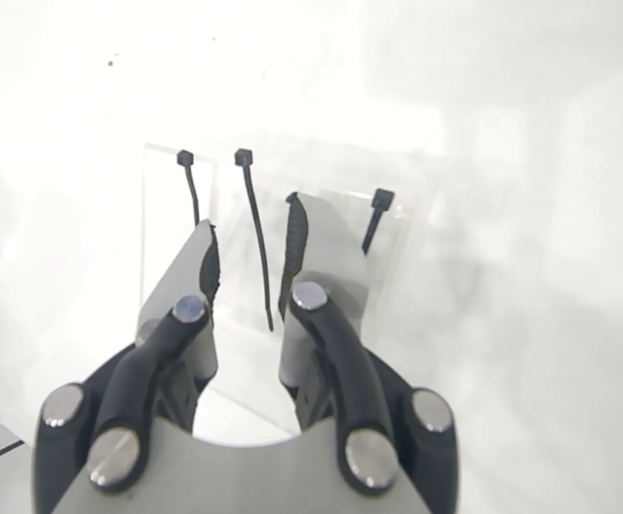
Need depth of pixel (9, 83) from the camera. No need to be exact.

16cm

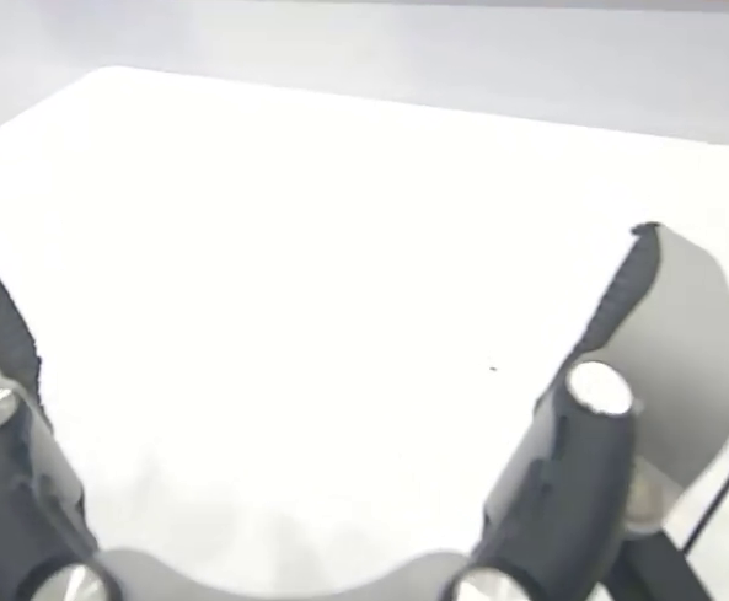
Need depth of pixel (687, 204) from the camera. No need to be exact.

34cm

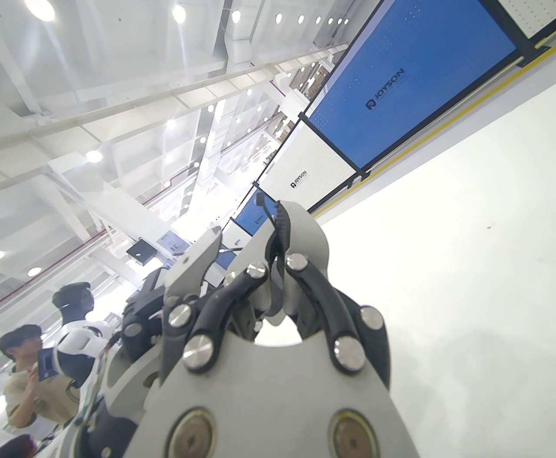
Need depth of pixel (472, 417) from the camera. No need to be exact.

13cm

